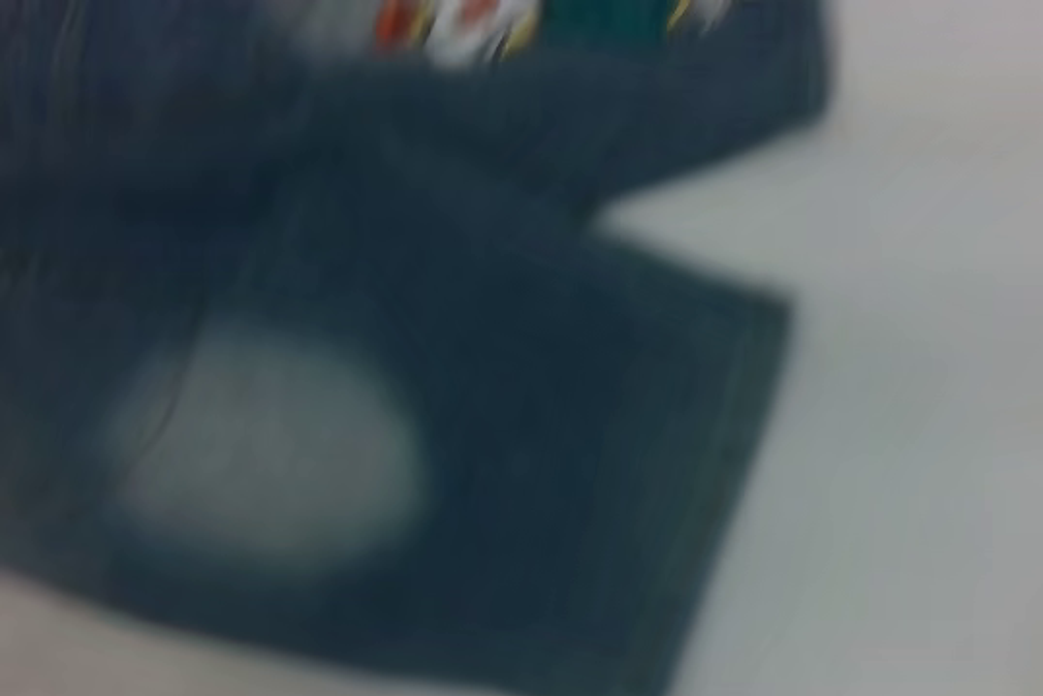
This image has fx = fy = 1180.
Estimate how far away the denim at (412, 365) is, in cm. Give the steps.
Physical size ≈ 27.4 cm
Edge pixels: (412, 63), (412, 673)
Size in the image = 673 - 63 = 610 px
Depth = focal length · physical size / size in the image = 1180 · 27.4 / 610 = 53.0 cm
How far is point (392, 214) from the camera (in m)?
0.538
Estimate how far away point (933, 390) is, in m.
0.473
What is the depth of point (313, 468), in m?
0.516
